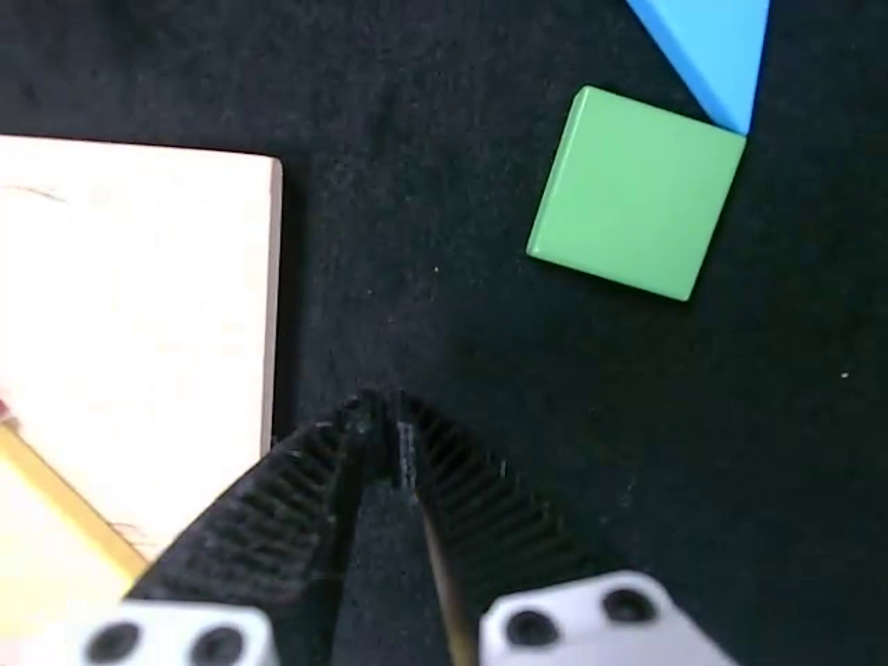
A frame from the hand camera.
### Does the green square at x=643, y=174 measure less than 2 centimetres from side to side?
No

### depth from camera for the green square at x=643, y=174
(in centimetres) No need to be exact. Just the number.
13

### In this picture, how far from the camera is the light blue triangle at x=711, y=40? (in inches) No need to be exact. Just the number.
5

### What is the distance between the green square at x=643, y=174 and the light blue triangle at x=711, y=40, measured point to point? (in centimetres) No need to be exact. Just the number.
3

